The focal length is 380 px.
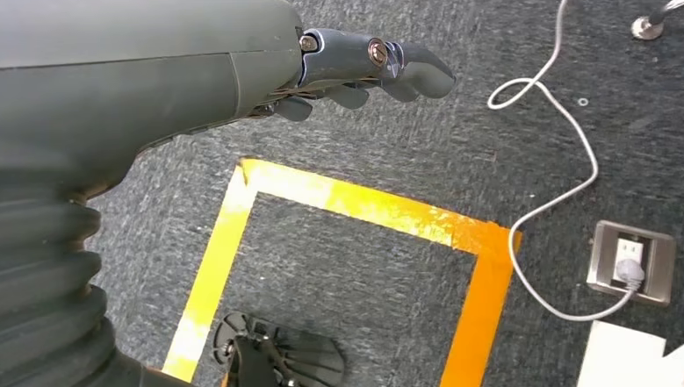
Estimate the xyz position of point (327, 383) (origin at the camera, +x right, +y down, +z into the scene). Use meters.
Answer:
(-0.026, 0.345, 0.682)

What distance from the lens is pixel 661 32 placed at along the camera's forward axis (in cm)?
70.2

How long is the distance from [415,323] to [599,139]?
0.48 meters

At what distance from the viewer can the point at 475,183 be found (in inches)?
28.29

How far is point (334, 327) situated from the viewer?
2.336 feet

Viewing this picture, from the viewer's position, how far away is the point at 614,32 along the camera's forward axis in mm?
721

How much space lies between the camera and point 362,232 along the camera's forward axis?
0.74 meters

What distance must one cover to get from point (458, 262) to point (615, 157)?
34.3 cm

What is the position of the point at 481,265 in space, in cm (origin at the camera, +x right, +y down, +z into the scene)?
(25.6, 13.2, 68.4)

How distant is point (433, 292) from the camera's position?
69.3 centimetres

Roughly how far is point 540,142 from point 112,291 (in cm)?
94.6

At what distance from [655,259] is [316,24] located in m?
0.82

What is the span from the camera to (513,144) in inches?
28.30

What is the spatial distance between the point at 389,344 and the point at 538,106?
537mm

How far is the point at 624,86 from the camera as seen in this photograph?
69.4 cm

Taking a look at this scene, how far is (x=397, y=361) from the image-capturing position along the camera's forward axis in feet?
2.23

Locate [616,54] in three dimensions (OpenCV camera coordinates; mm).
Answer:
(533, -269, 711)

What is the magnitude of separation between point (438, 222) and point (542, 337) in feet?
0.87
